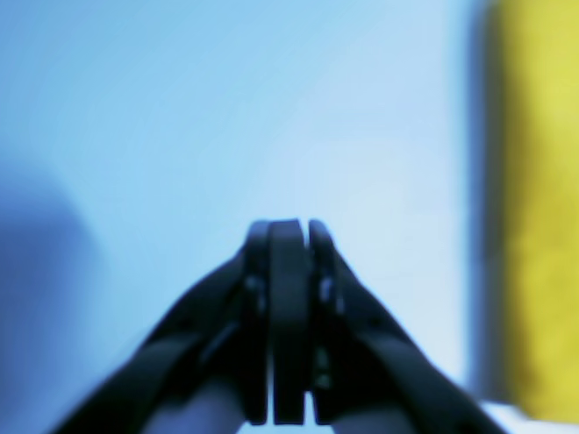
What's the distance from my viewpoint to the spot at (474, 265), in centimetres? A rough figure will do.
21 cm
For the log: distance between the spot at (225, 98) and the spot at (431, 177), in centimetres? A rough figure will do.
10 cm
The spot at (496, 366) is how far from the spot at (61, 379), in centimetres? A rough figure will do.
18 cm
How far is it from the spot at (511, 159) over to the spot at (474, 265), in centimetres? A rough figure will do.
5 cm
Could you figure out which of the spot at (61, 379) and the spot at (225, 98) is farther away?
the spot at (225, 98)
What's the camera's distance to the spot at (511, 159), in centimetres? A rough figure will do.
22 cm
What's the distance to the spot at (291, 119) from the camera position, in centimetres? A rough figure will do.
22 cm
